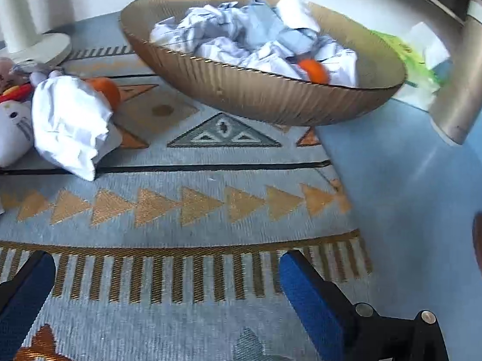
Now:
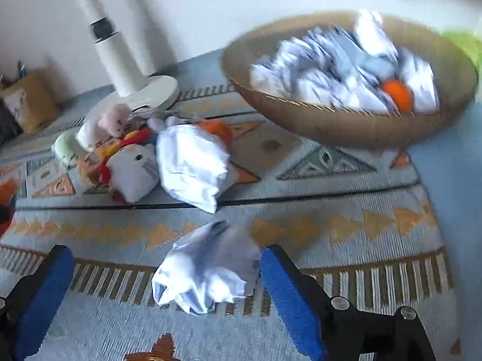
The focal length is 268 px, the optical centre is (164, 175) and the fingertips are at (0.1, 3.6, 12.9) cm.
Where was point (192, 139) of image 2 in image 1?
[71, 92]
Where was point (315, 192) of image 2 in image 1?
[210, 163]
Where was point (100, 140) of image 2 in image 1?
out of view
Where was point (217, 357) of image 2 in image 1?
[106, 352]
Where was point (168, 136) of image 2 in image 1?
[45, 89]
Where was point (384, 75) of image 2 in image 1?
[301, 50]
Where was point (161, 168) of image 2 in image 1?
[35, 125]
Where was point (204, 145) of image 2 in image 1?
[84, 99]
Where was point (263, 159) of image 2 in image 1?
[153, 123]
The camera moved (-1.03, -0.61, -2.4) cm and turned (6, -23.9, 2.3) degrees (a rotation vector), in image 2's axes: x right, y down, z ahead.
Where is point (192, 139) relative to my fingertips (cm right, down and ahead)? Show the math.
In image 1: (71, 92)
Lens distortion: too large to triangulate
Depth ≈ 17.8 cm
Right of the camera = (x − centre x) × depth / focal length = (192 − 164) × 17.8 / 268 = 1.9 cm
Down from the camera = (y − centre y) × depth / focal length = (139 − 175) × 17.8 / 268 = -2.4 cm
From the fingertips = (right, down, depth) − fingertips = (1.9, -2.4, 17.8) − (0.1, 3.6, 12.9) = (1.8, -6.0, 4.9) cm
Would the fingertips close on that exact spot? no
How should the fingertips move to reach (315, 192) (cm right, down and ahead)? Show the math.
In image 1: (210, 163)
Lens distortion: too large to triangulate
Depth ≈ 17.2 cm
Right of the camera ≈ 10.9 cm
Down from the camera ≈ 1.2 cm
From the fingertips = (right, down, depth) − fingertips = (10.9, 1.2, 17.2) − (0.1, 3.6, 12.9) = (10.8, -2.4, 4.3) cm
Would the fingertips close on that exact spot? no
